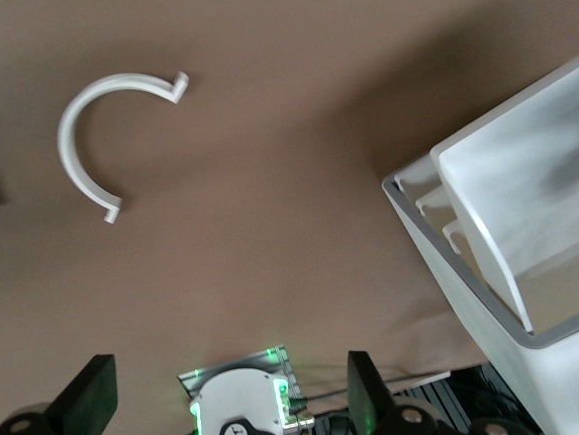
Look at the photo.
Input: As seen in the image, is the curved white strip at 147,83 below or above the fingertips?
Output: above
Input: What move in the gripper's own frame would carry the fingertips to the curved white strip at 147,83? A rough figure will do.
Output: 105 mm left, 173 mm up, 254 mm forward
